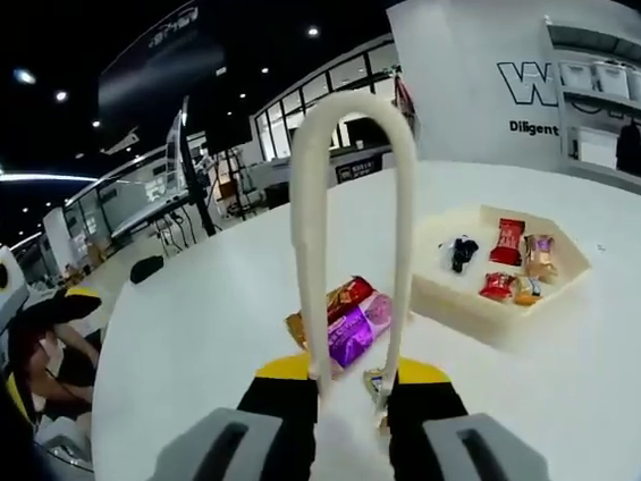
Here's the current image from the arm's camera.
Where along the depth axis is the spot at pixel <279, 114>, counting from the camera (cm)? The spot at pixel <279, 114> sits about 502.9 centimeters away.
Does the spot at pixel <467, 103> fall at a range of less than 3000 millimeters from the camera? yes
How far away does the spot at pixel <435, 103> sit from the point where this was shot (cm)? The spot at pixel <435, 103> sits about 196.7 centimeters away.
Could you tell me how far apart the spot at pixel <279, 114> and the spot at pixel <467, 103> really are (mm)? They're about 4391 millimeters apart.
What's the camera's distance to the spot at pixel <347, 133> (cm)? Depth: 377.3 centimeters.
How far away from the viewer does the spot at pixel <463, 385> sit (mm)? 110 millimeters.
